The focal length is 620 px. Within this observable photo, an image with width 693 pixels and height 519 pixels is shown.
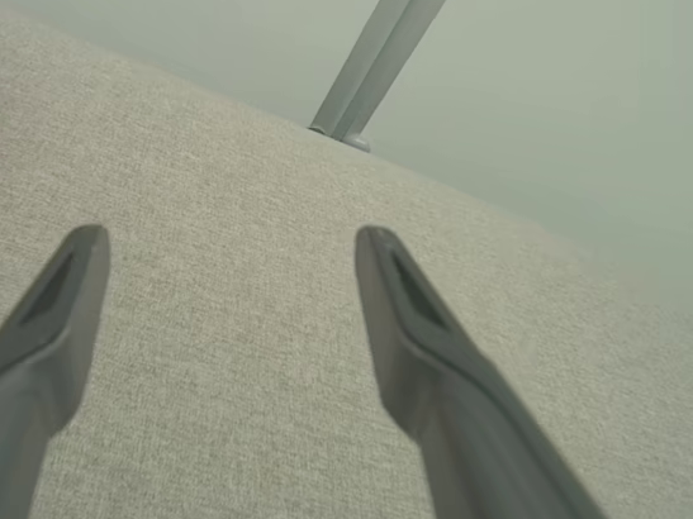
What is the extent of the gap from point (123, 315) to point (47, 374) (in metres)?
0.15

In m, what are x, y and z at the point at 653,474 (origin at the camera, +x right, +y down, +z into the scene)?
(0.141, 0.100, 0.330)

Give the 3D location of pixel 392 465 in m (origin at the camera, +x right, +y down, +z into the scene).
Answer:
(0.016, 0.077, 0.247)

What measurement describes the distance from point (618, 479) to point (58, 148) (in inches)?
11.72

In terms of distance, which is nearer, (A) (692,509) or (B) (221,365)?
(B) (221,365)

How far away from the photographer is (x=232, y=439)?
0.22 m

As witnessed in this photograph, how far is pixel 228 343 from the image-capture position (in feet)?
0.80

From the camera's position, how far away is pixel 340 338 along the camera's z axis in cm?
28.0

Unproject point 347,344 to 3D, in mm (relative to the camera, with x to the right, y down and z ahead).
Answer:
(0, 37, 281)

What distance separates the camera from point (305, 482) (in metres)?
0.22

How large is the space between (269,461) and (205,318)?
61 millimetres

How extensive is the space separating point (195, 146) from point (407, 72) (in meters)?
0.48

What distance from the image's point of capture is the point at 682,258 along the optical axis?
1052 mm

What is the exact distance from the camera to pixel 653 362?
41.7 centimetres

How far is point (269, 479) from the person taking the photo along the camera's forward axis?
21.5 cm

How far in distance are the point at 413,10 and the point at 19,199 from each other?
22.68 inches

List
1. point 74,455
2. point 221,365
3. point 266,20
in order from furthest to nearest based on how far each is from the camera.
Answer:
point 266,20, point 221,365, point 74,455

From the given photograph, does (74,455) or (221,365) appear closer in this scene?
(74,455)

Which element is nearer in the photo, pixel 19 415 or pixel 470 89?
pixel 19 415

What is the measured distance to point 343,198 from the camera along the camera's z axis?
1.223 feet

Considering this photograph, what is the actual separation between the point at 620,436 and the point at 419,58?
1.736ft

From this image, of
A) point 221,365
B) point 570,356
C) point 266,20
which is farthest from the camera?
point 266,20

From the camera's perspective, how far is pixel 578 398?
344 mm
